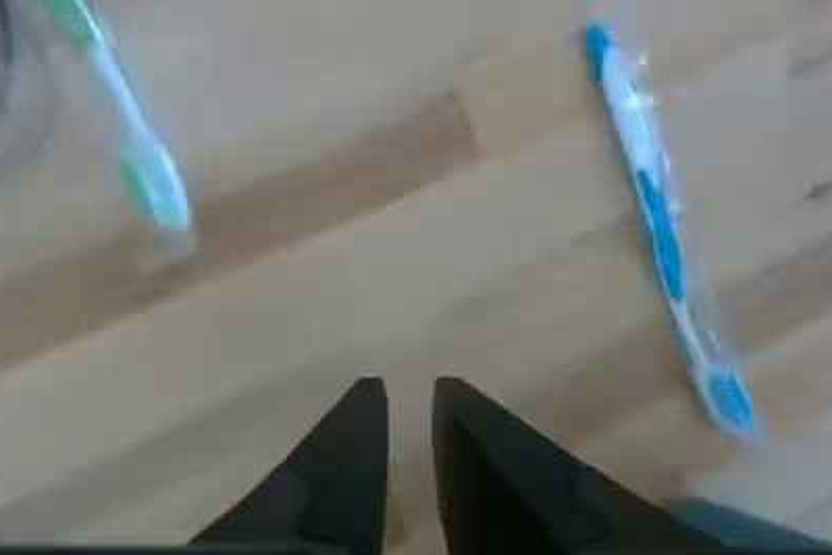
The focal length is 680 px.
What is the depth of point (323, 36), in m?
0.246
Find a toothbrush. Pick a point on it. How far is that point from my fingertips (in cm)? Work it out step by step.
Where the fingertips would meet: pixel (420, 396), depth: about 11.0 cm
Toothbrush: pixel (716, 375), depth: about 29.6 cm
Forward = object depth - fingertip depth = 29.6 - 11.0 = 18.6 cm
Right of the fingertips: about 14.8 cm
Down from the fingertips: about 2.4 cm
Straight-line distance = sqrt(forward^2 + right^2 + down^2) = sqrt(18.6^2 + 14.8^2 + 2.4^2) = 23.9 cm
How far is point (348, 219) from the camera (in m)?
0.256
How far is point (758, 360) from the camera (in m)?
0.307
